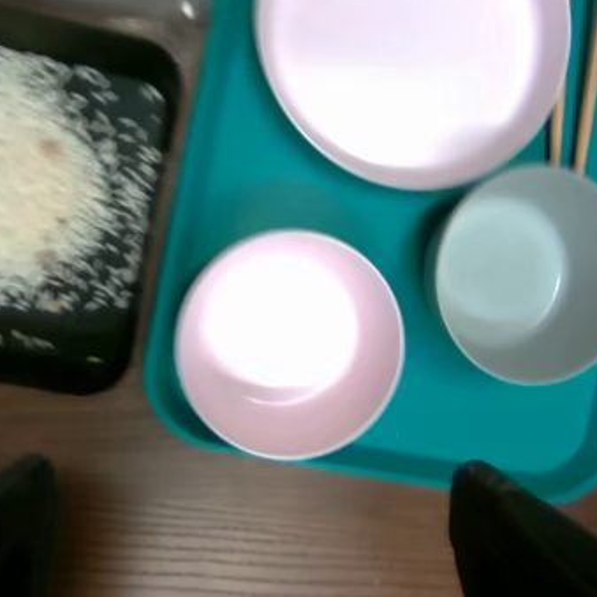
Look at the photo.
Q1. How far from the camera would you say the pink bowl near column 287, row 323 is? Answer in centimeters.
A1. 33.9 centimeters

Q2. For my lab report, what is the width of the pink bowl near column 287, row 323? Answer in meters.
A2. 0.120 meters

